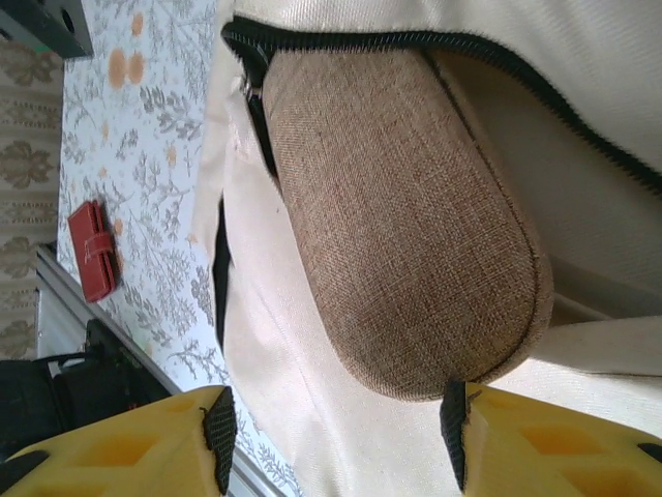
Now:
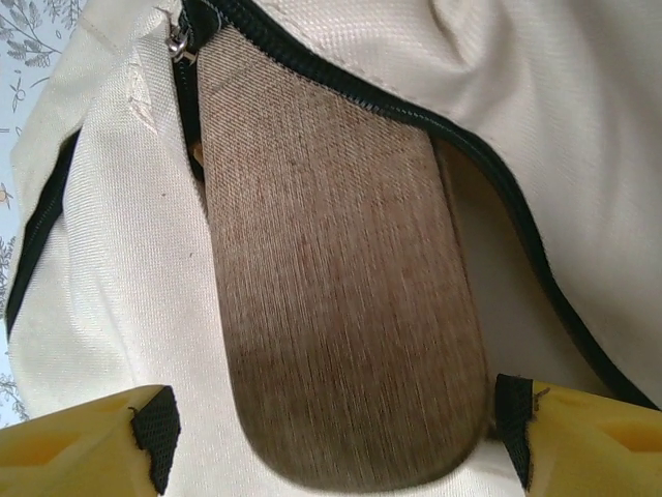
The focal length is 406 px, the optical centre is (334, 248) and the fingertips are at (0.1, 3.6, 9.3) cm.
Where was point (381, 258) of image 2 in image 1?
[393, 173]
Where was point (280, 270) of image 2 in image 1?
[328, 216]
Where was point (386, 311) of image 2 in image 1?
[407, 214]
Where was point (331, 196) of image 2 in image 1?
[347, 143]
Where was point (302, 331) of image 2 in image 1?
[349, 254]
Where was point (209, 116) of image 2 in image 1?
[272, 132]
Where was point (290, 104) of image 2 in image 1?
[310, 95]
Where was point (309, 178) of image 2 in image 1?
[331, 138]
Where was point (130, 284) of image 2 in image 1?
[275, 287]
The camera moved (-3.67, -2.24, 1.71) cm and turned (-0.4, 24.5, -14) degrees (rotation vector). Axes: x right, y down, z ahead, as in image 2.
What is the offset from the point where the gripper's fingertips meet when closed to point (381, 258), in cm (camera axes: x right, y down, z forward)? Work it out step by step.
In image 1: (393, 173)
Lens distortion: small
Without the rotation = (393, 173) rotated by (0.4, -24.5, 14) degrees = (235, 164)
Shift in x = 235 − 381 = -146 px
Pixels from centre = 235 − 334 = -99 px
Depth = (focal length × move right − pixels from centre × move ahead) ÷ shift = (406 × (-3.67) − (-99) × 1.71) ÷ (-146) = (-1490.02 − (-169.29)) ÷ (-146) = -1320.73 ÷ (-146) = 9.0 cm
Right of the camera = (x − centre x) × depth ÷ focal length = (381 − 334) × 9.0 ÷ 406 = 1.0 cm
Down from the camera = (y − centre y) × depth ÷ focal length = (258 − 248) × 9.0 ÷ 406 = 0.2 cm
From the fingertips = (right, down, depth) − fingertips = (1.0, 0.2, 9.0) − (0.1, 3.6, 9.3) = (0.9, -3.4, -0.3) cm
Would closing now pinch that exact spot? no
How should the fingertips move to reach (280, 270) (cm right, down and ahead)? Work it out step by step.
In image 1: (328, 216)
Lens distortion: small
Without the rotation = (328, 216) rotated by (0.4, -24.5, 14) degrees = (153, 186)
Shift in x = 153 − 280 = -127 px
Pixels from centre = 153 − 334 = -181 px
Depth = (focal length × move right − pixels from centre × move ahead) ÷ shift = (406 × (-3.67) − (-181) × 1.71) ÷ (-127) = (-1490.02 − (-309.51)) ÷ (-127) = -1180.51 ÷ (-127) = 9.3 cm
Right of the camera = (x − centre x) × depth ÷ focal length = (280 − 334) × 9.3 ÷ 406 = -1.2 cm
Down from the camera = (y − centre y) × depth ÷ focal length = (270 − 248) × 9.3 ÷ 406 = 0.5 cm
From the fingertips = (right, down, depth) − fingertips = (-1.2, 0.5, 9.3) − (0.1, 3.6, 9.3) = (-1.3, -3.1, 0.0) cm
Would closing now pinch that exact spot? no
